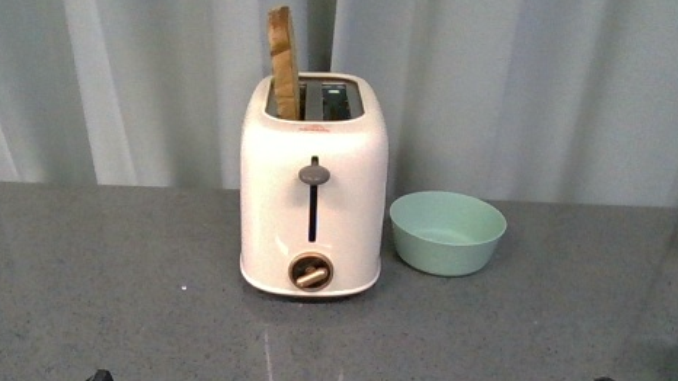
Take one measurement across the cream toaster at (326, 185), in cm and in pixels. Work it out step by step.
True span: about 12.3 cm
Edges: (240, 185), (384, 185)
Span in pixels = 384 - 240 = 144 px
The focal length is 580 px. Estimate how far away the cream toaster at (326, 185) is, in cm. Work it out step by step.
Distance = focal length * true span / span in pixels = 580 * 12.3 / 144 = 49.5 cm
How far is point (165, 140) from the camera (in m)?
0.751
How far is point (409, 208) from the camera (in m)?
0.655
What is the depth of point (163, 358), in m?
0.482
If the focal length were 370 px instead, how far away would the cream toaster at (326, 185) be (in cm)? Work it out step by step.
Distance = focal length * true span / span in pixels = 370 * 12.3 / 144 = 31.6 cm
